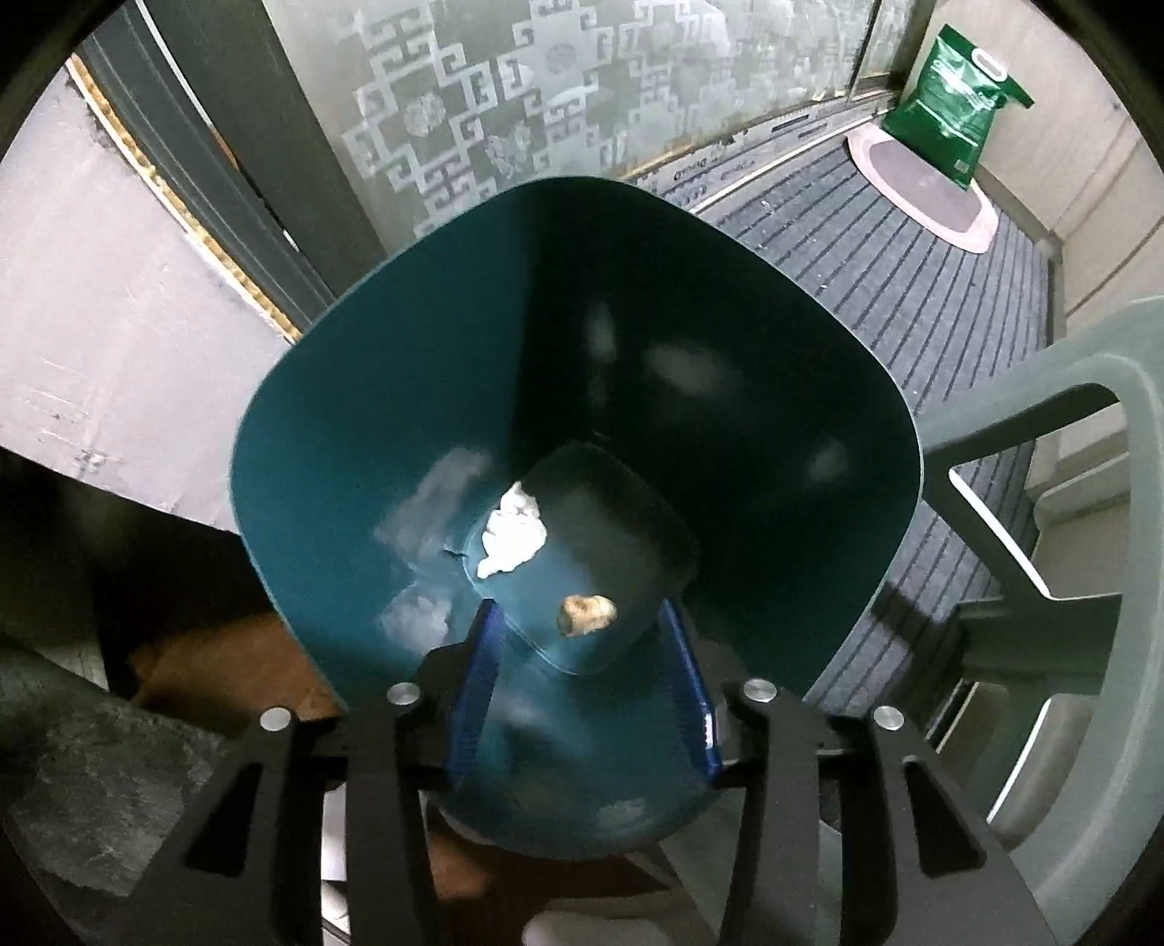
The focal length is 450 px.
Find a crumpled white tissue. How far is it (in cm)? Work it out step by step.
Location: (513, 539)
Edges: (477, 566), (537, 506)
Span in pixels = sqrt((537 - 477)^2 + (566 - 506)^2) = 85 px
Physical span: about 7.5 cm
Depth = focal length * physical span / span in pixels = 450 * 7.5 / 85 = 39.7 cm
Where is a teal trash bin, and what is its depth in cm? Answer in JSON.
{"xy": [801, 452], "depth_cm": 21.0}
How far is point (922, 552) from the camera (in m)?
0.397
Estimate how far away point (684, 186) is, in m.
0.421
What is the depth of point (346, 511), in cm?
21.5
